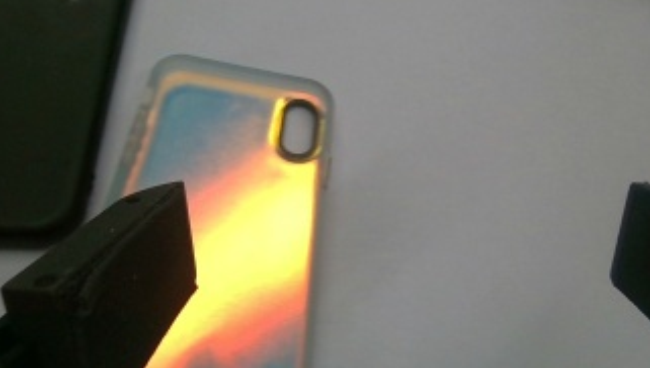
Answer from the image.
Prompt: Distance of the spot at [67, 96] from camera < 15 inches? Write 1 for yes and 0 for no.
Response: 1

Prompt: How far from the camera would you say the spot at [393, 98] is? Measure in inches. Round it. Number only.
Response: 8

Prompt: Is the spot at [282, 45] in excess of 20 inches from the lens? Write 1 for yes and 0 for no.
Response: 0

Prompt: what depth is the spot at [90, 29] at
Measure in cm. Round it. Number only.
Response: 18

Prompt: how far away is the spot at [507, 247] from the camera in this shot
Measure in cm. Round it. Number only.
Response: 18

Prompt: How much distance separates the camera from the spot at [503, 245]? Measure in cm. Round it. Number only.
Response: 18

